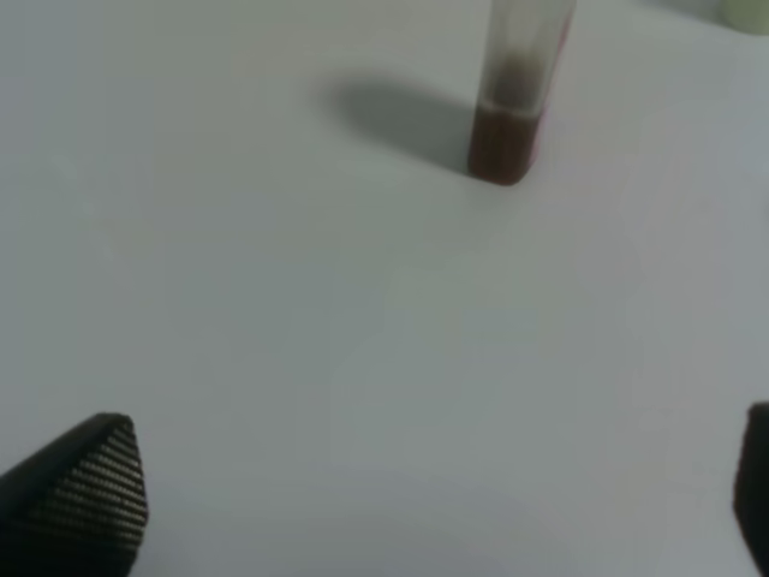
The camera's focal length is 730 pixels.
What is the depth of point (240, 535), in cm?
29.6
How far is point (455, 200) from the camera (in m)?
0.428
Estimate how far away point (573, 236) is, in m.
0.413
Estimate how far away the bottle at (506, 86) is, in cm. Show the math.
Actual size ≈ 3.6 cm
Endpoints: (480, 83), (546, 93)
Size in the image = √((546 - 480)² + (93 - 83)²) = 67 px
Distance = focal length × actual size / size in the image = 730 × 3.6 / 67 = 39.2 cm
